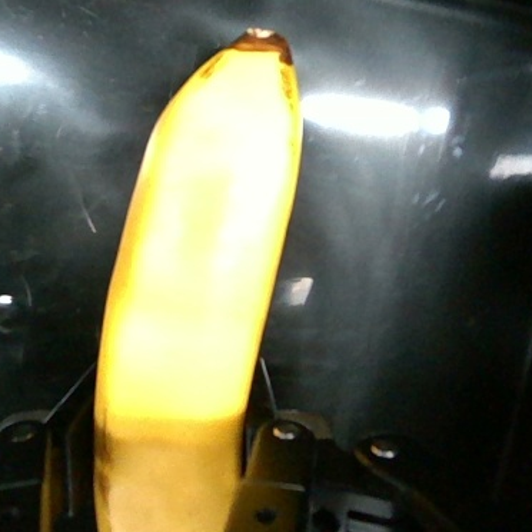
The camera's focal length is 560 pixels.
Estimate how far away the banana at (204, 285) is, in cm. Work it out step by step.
Real span ≈ 3.4 cm
Endpoints: (114, 268), (269, 298)
Apparent span = √((269 - 114)² + (298 - 268)²) = 158 px
Depth = focal length × real span / apparent span = 560 × 3.4 / 158 = 12.1 cm
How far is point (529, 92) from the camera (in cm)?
15.5
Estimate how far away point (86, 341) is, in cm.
15.8
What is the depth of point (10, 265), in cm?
15.3
